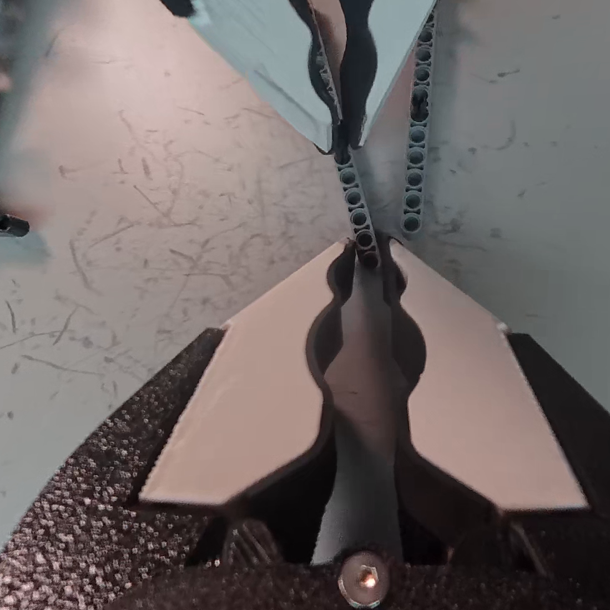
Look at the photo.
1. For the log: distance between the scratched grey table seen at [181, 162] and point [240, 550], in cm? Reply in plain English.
The vector from the scratched grey table seen at [181, 162] to point [240, 550] has a length of 15.8 cm.
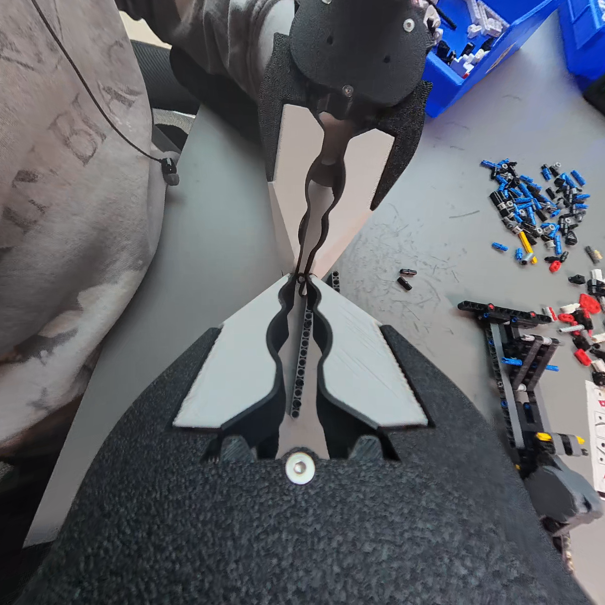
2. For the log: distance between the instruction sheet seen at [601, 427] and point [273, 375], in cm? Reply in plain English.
The vector from the instruction sheet seen at [601, 427] to point [273, 375] has a length of 37.0 cm.
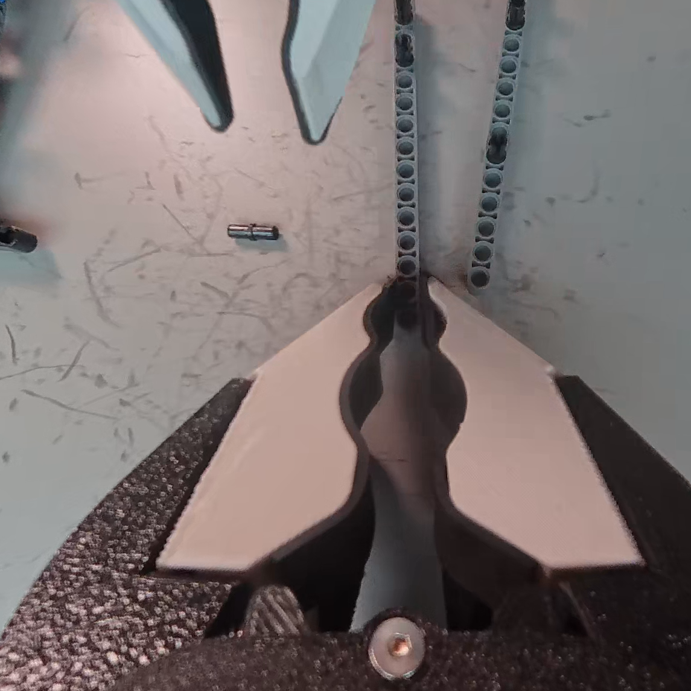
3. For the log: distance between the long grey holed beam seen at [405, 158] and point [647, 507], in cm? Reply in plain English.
The vector from the long grey holed beam seen at [405, 158] to point [647, 507] has a length of 12.5 cm.
